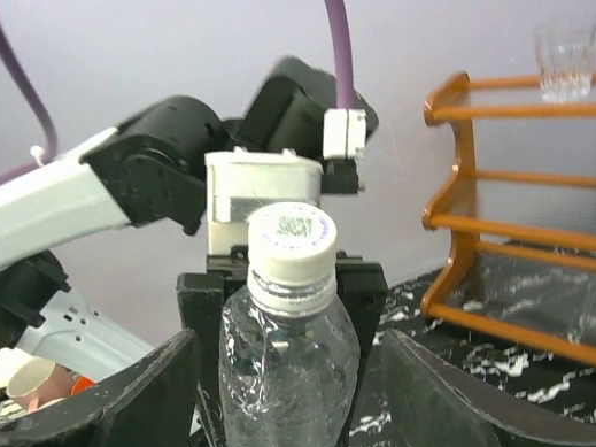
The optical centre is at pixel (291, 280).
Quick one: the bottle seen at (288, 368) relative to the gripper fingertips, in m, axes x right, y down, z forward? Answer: (0.001, 0.011, 0.009)
